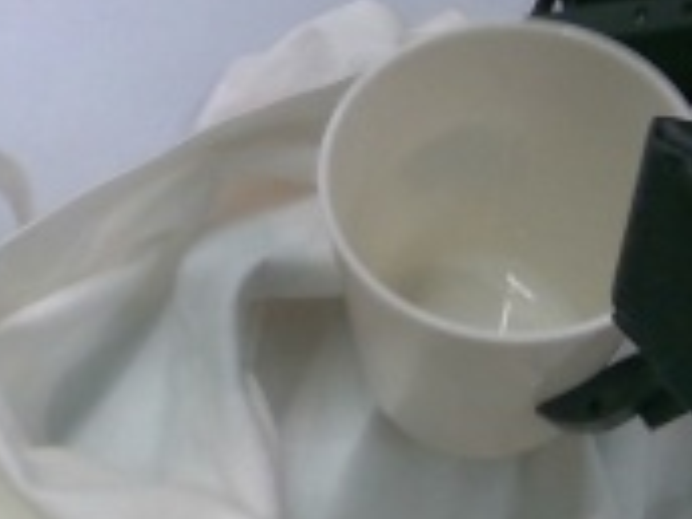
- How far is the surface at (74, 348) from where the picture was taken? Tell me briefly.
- About 23 cm.
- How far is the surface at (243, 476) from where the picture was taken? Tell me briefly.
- About 22 cm.
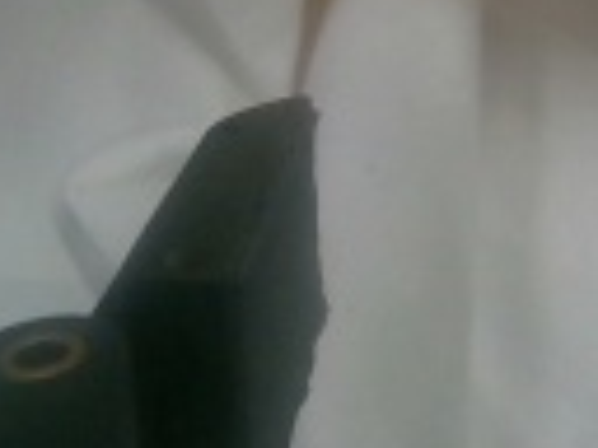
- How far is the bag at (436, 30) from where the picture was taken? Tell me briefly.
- About 20 cm.
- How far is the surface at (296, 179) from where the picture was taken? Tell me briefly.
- About 9 cm.
